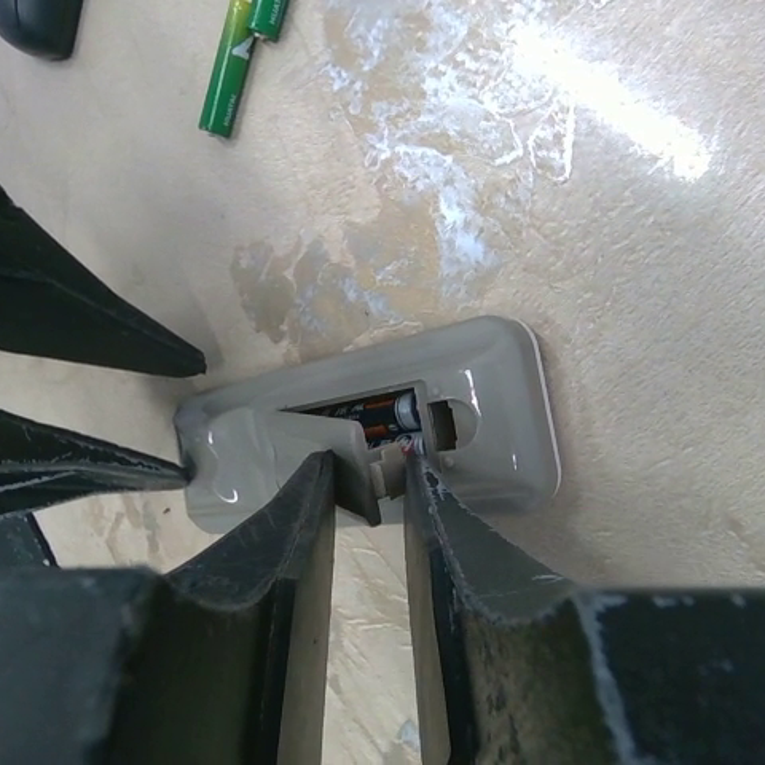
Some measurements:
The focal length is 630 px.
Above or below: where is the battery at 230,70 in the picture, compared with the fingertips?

The battery at 230,70 appears above the fingertips in the picture.

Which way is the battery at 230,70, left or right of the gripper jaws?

The battery at 230,70? left.

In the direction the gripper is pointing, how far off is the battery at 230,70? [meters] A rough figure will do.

0.13 m forward.

